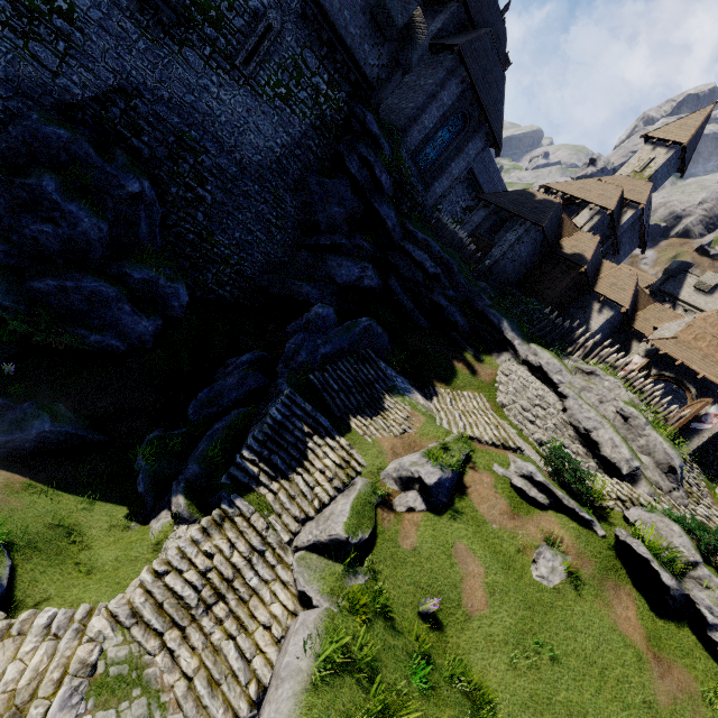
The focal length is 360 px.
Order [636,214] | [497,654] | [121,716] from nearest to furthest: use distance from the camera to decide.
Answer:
[121,716] → [497,654] → [636,214]

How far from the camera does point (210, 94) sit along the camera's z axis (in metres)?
15.6

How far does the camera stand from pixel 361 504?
11.2 m

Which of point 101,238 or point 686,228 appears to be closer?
point 101,238

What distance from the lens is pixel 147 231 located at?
1596cm

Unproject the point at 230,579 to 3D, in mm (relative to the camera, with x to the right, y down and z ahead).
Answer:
(-3257, 5589, 9102)

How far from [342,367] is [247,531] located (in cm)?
809

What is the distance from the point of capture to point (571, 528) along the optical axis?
39.4ft

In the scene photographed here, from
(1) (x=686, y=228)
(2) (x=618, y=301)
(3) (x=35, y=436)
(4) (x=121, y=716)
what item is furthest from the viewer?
(1) (x=686, y=228)

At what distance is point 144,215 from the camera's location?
15422 mm

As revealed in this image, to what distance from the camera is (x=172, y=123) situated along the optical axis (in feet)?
50.2

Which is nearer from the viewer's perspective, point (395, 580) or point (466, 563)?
point (395, 580)

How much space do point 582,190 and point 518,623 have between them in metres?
34.5

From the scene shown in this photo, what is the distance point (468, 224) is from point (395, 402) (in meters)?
20.1

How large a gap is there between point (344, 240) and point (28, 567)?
17965mm

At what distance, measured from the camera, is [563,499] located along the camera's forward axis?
1225cm

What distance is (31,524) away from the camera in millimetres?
9516

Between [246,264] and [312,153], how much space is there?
22.4ft

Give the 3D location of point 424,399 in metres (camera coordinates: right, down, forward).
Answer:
(3.35, 2.09, 18.31)

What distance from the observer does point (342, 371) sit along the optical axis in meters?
16.3

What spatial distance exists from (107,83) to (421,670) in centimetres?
2203

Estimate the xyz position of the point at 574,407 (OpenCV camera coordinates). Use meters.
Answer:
(11.00, 2.49, 18.28)
